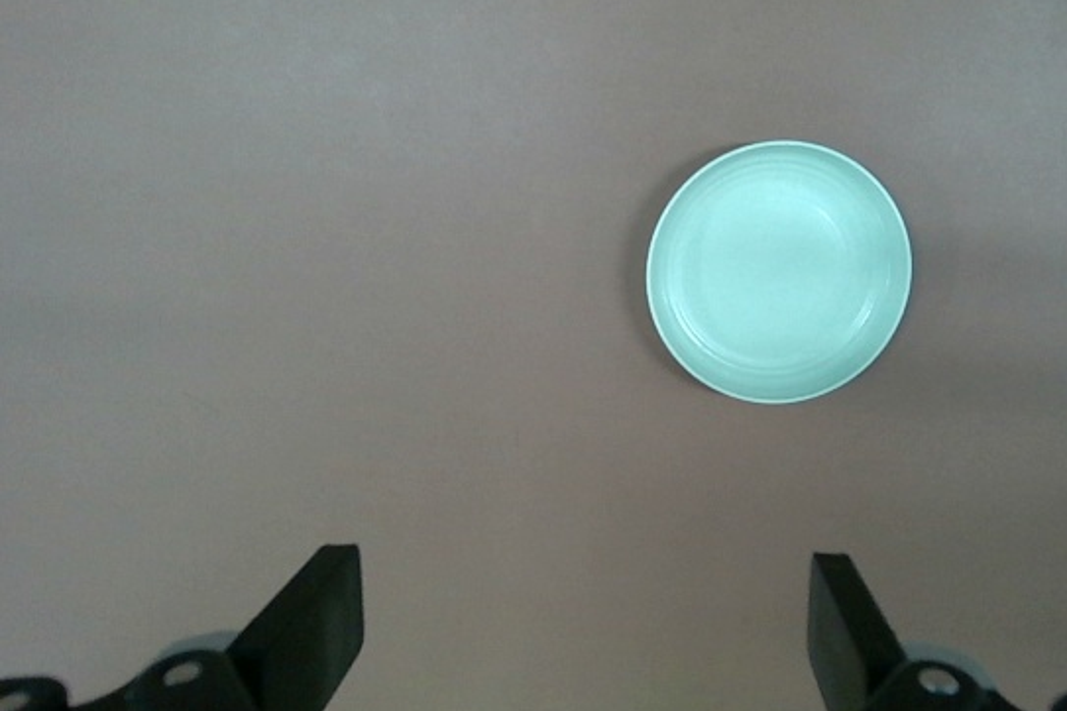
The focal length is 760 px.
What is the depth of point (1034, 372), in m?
0.617
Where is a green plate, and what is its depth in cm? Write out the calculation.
Location: (779, 264)
Edge pixels: (647, 272), (910, 272)
Size in the image = 910 - 647 = 263 px
Actual size ≈ 19.8 cm
Depth = focal length × actual size / size in the image = 760 × 19.8 / 263 = 57.2 cm
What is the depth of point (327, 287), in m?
0.594
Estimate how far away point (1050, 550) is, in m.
0.649
